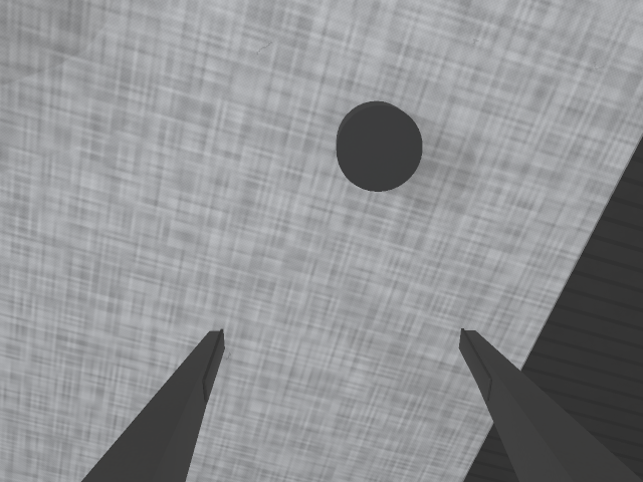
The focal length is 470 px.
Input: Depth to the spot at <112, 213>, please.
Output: Approx. 20.1 cm
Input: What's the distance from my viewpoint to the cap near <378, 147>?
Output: Approx. 16.7 cm
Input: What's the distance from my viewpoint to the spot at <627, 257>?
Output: Approx. 85.8 cm
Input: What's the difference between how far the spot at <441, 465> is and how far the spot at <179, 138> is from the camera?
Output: Approx. 5.5 cm
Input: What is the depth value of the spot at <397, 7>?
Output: Approx. 17.0 cm
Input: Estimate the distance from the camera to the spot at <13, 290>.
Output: Approx. 21.5 cm
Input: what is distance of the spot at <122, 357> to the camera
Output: Approx. 22.7 cm
